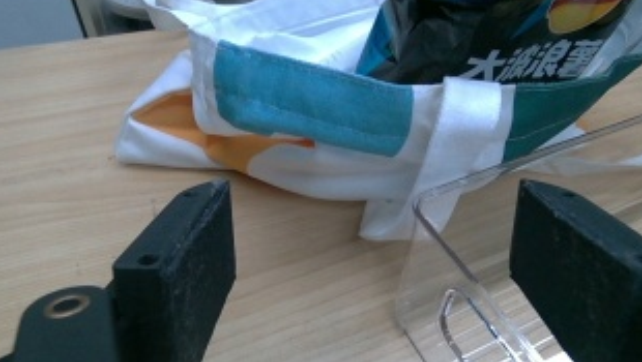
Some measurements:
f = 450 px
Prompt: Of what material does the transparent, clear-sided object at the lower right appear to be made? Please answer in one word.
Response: Plastic

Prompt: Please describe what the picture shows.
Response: The picture shows a white bag with teal, green and orange areas lying on a wood-patterned surface with a dark snack packet in it, alongside a clear object and between the black fingers of a gripper.

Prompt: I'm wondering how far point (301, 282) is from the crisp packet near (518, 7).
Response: 16.8 cm

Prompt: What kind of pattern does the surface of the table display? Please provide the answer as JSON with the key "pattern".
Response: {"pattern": "wood grain"}

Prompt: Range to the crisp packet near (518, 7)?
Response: 18.9 cm

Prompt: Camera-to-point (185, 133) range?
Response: 30.0 cm

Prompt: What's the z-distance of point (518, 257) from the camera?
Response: 9.9 cm

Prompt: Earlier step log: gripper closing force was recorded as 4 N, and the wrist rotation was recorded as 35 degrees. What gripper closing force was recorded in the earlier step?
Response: The recorded gripper closing force was 4 N.

